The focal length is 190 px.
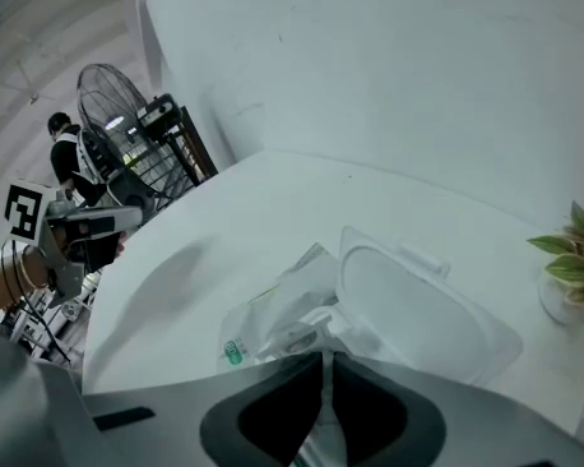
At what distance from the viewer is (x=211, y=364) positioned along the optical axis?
0.146 metres

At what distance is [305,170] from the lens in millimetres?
376

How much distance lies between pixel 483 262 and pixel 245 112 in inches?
27.30

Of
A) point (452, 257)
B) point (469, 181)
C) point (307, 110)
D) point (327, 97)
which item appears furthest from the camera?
point (307, 110)

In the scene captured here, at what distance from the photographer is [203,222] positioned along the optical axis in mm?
365

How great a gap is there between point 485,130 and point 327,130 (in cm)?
26.2

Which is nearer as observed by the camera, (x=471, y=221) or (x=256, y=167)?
(x=471, y=221)

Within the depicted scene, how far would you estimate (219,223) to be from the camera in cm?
33.4

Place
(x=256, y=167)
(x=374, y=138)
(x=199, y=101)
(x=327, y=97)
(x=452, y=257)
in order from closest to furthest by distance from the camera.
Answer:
1. (x=452, y=257)
2. (x=374, y=138)
3. (x=327, y=97)
4. (x=256, y=167)
5. (x=199, y=101)

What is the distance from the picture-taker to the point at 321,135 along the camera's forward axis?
1.183 feet

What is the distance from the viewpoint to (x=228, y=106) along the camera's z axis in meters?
0.660

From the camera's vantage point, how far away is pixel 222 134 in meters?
0.926

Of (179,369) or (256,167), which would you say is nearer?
(179,369)

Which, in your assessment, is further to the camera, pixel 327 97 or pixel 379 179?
pixel 327 97

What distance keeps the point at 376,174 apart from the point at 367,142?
53 millimetres

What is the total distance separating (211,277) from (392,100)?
32.0 cm

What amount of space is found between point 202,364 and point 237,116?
2.397ft

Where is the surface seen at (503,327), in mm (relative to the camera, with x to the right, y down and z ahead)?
(147, 64, 76)

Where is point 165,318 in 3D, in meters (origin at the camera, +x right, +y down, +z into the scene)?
(-0.164, 0.100, 0.215)

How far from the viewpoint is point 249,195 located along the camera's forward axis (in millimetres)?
375

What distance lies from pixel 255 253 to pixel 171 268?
0.529ft

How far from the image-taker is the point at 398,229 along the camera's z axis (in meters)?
0.184

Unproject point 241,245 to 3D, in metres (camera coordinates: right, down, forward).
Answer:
(-0.068, 0.016, 0.263)
